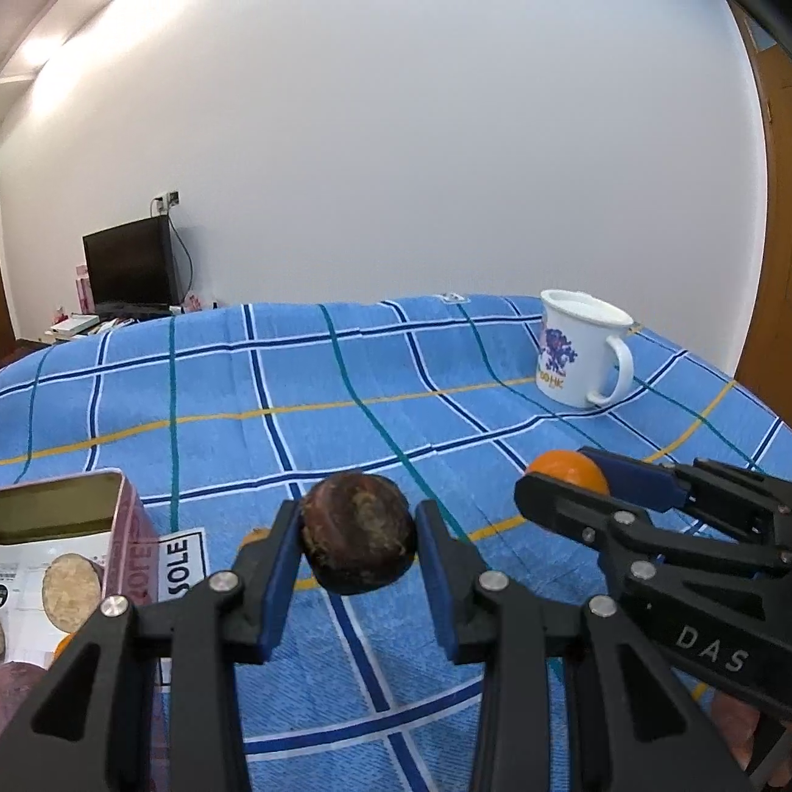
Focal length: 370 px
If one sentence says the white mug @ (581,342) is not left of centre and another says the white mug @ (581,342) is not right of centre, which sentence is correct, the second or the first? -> The first.
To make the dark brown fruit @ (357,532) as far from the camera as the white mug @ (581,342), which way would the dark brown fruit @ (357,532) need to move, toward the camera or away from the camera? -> Away from the camera.
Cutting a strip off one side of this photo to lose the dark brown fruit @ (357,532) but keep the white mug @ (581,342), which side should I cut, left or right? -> Left.
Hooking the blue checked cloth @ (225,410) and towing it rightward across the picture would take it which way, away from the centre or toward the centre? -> Toward the centre.
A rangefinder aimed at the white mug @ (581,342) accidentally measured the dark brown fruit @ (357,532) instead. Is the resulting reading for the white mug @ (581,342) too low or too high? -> Too low.
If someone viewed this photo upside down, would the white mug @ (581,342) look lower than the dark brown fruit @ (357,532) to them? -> Yes.
